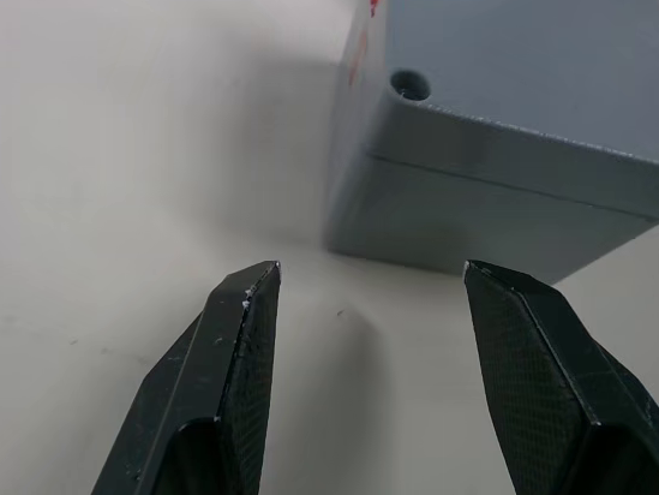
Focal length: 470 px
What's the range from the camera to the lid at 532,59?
approximately 3.7in
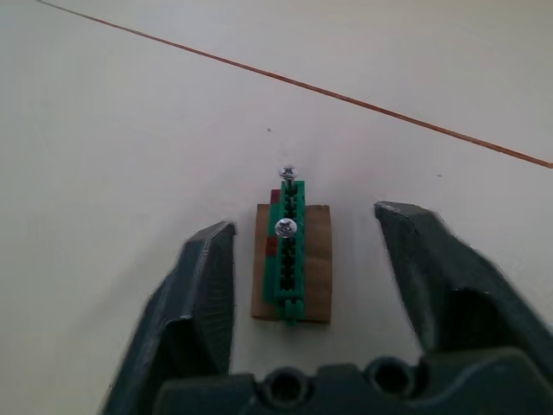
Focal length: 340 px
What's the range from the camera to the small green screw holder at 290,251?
approximately 3.8in
